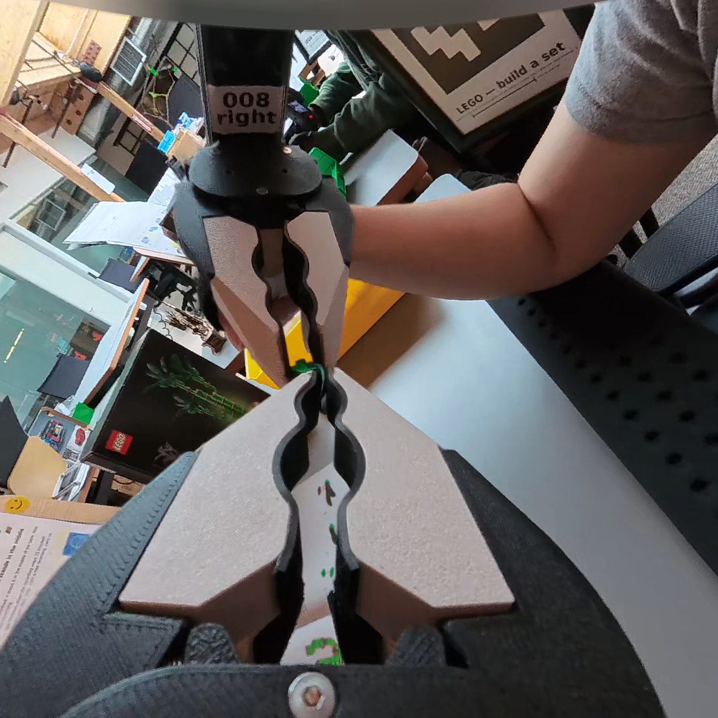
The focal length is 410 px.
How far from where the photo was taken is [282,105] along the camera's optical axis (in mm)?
240

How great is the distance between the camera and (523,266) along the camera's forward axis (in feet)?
1.29

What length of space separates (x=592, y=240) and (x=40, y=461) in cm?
222.4

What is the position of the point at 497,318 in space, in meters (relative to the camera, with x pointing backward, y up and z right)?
(-0.497, 0.041, 0.153)

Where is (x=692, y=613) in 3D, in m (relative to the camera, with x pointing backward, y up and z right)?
(-0.250, -0.156, 0.200)

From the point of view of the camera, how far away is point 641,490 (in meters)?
0.31

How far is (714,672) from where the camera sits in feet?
0.76

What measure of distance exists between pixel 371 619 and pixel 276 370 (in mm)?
122

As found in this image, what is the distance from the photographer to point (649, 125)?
312 millimetres

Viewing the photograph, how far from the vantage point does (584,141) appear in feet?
1.11

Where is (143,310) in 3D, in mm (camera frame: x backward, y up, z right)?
(-3062, 338, -1653)

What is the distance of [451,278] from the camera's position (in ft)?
1.28

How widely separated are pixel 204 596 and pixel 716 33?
1.180 ft

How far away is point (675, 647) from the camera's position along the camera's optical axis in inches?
9.67

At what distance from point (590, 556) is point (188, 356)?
527mm

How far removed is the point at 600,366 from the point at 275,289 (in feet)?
0.89

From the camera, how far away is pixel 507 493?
370mm
